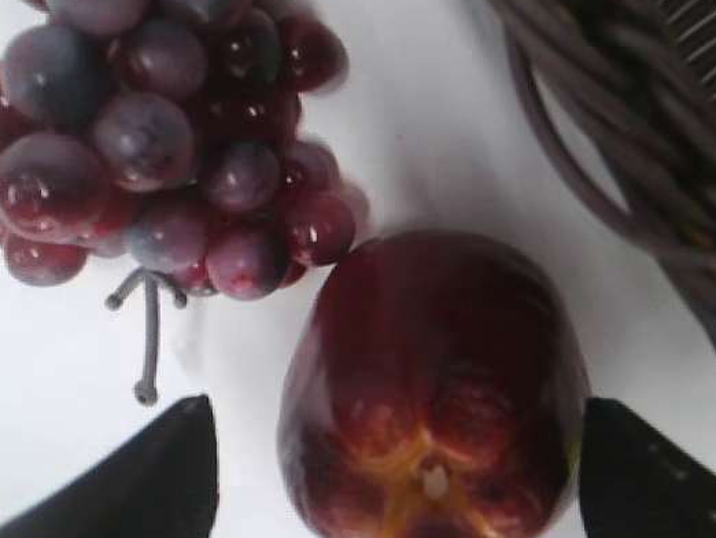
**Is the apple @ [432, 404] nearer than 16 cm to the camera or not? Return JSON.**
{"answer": true}

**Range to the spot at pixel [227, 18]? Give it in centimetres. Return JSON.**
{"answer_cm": 13.3}

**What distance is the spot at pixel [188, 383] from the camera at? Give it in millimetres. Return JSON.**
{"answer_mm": 196}

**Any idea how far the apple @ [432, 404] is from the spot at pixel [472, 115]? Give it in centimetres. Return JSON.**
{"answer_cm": 9.3}

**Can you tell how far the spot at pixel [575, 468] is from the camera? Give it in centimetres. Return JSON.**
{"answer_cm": 11.6}

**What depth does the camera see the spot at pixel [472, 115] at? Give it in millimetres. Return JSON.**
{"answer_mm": 175}

